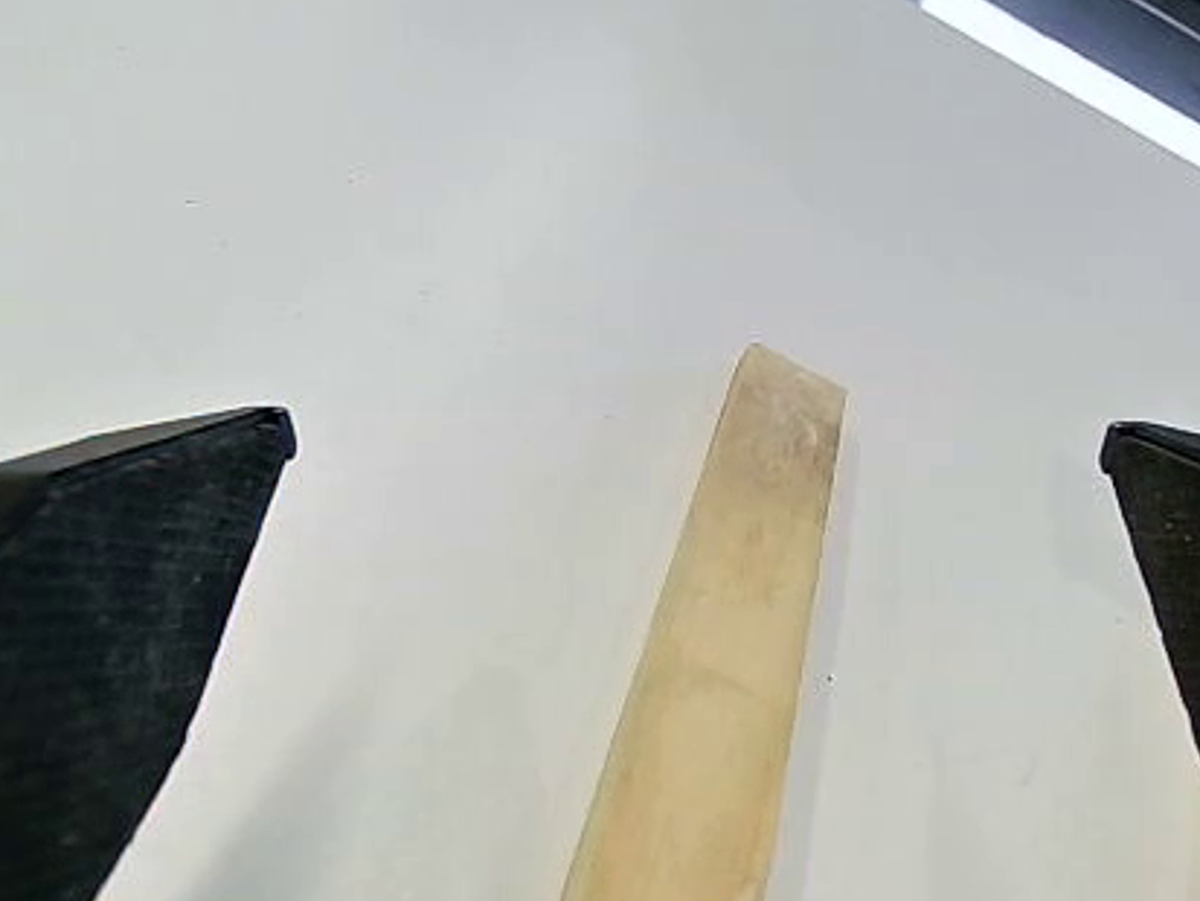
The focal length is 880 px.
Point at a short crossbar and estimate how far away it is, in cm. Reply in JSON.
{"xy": [722, 684], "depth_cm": 13.9}
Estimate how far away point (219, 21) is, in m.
0.22
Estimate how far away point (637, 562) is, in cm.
16.1
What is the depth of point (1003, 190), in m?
0.34
